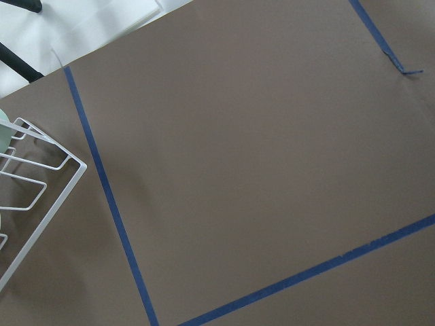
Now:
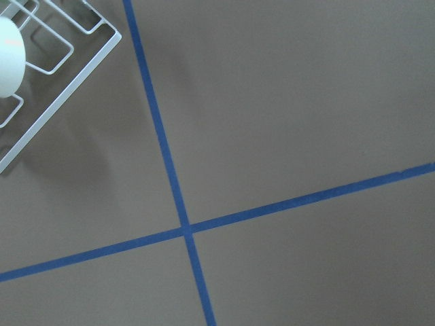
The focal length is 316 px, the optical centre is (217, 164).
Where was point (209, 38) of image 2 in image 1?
[159, 158]
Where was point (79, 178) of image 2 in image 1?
[61, 299]
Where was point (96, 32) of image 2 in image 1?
[65, 166]
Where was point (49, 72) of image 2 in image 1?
[27, 208]
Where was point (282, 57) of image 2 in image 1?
[223, 166]
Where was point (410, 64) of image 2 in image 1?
[332, 157]
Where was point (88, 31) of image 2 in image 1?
[57, 168]
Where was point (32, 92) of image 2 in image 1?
[16, 224]
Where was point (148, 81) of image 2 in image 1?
[112, 202]
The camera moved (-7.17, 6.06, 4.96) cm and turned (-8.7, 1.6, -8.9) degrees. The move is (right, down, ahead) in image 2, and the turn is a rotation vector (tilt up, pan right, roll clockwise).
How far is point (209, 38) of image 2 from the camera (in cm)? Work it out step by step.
Match in image 1: (159, 158)
Lens distortion: small
With the camera's turn undone = (159, 158) rotated by (8.7, -1.6, 8.9) degrees = (154, 100)
Parallax in y = 100 − 38 = 62 px
Pixels from centre = 100 − 164 = -64 px
Depth = (focal length × move down − pixels from centre × move ahead) ÷ parallax = (316 × 6.06 − (-64) × 4.96) ÷ 62 = (1914.96 − (-317.44)) ÷ 62 = 2232.4 ÷ 62 = 36.0 cm
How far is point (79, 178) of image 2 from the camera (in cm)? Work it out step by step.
Match in image 1: (61, 299)
Lens distortion: small
With the camera's turn undone = (61, 299) rotated by (8.7, -1.6, 8.9) degrees = (42, 222)
Parallax in y = 222 − 178 = 44 px
Pixels from centre = 222 − 164 = 58 px
Depth = (focal length × move down − pixels from centre × move ahead) ÷ parallax = (316 × 6.06 − 58 × 4.96) ÷ 44 = (1914.96 − 287.68) ÷ 44 = 1627.28 ÷ 44 = 37.0 cm
